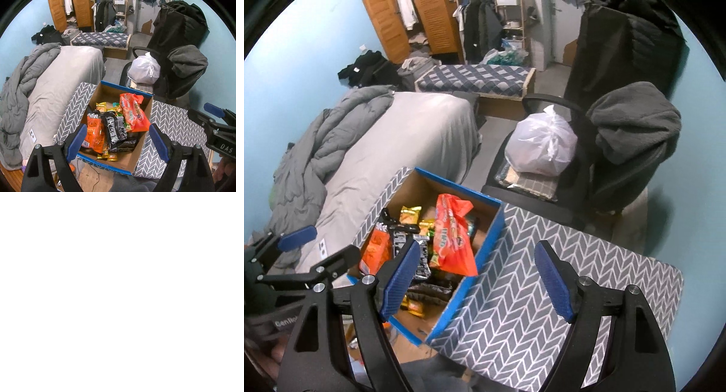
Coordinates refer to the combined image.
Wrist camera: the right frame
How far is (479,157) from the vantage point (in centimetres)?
142.0

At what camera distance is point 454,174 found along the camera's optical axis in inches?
49.87

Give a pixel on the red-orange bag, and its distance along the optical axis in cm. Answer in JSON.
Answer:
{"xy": [454, 238], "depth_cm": 28.9}

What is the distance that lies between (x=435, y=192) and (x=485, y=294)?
0.907 feet

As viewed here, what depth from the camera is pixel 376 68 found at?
4.377ft

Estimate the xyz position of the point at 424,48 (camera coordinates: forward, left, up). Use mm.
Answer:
(1799, 693, 1914)

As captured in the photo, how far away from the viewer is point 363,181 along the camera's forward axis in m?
0.92

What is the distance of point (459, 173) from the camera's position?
4.293 feet

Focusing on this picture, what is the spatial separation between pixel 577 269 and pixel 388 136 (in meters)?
1.20

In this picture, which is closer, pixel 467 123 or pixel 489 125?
pixel 467 123

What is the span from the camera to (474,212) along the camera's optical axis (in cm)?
43.8

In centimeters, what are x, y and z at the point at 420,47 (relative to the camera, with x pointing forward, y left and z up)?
(178.5, 73.6, 194.9)

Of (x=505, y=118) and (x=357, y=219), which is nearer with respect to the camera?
(x=357, y=219)

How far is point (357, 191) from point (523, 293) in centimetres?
97.4

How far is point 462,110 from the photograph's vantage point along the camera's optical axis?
1131mm

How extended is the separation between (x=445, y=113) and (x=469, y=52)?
1.22 metres

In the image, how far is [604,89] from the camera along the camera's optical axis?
613 mm

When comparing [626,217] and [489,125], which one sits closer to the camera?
[626,217]
